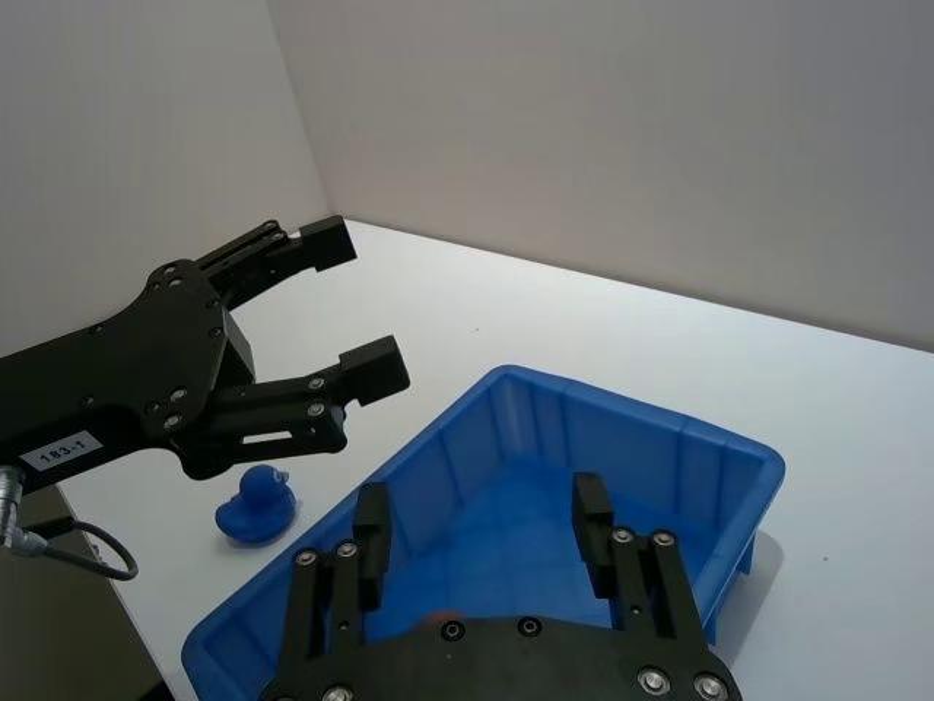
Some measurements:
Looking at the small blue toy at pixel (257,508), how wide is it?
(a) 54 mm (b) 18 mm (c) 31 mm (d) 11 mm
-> (a) 54 mm
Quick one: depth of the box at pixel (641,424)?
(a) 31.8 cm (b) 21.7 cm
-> (a) 31.8 cm
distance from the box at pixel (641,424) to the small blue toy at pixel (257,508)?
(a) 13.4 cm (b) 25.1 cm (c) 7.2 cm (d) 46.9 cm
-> (b) 25.1 cm
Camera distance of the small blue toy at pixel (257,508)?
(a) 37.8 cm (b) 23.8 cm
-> (a) 37.8 cm
